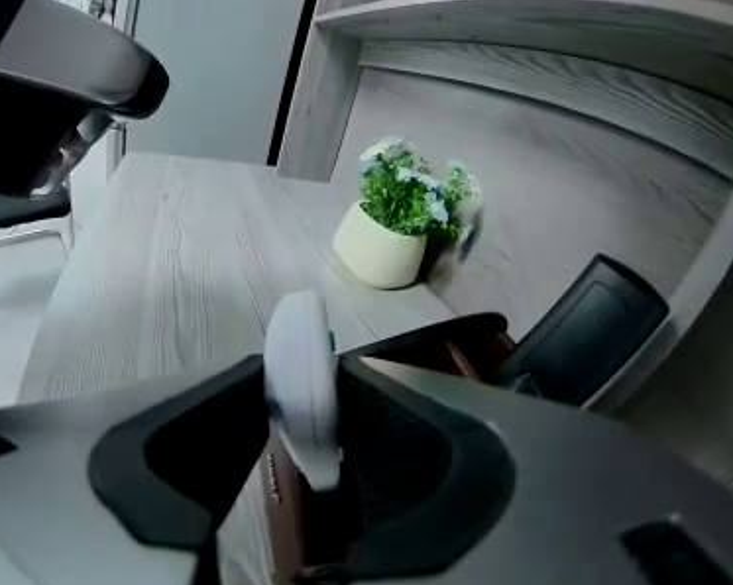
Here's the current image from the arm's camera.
- Euclidean the white remote control seen at <299, 381>–pixel <195, 185>: 480 mm
- pixel <578, 158> → pixel <374, 289> length: 274 mm
- lens-to-white remote control seen at <299, 381> distance: 99 mm
- estimated depth of pixel <195, 185>: 436 mm
- farther one between pixel <138, 0> and pixel <299, 440>: pixel <138, 0>
- pixel <299, 440> / pixel <213, 30> distance: 975 mm
